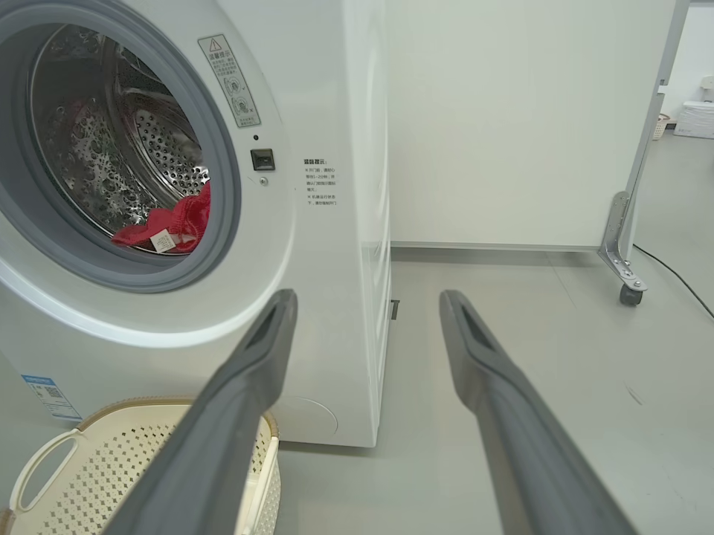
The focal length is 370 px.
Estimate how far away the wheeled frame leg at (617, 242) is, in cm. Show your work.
Actual size ~ 23.9 cm
Opposite edges: (611, 207), (628, 305)
Size in pixels = sqrt((628 - 611)**2 + (305 - 207)**2) = 99 px
Distance from the camera = focal length * actual size / size in pixels = 370 * 23.9 / 99 = 89.3 cm
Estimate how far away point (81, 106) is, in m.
0.572
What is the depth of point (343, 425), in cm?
51.2
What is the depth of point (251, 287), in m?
0.425
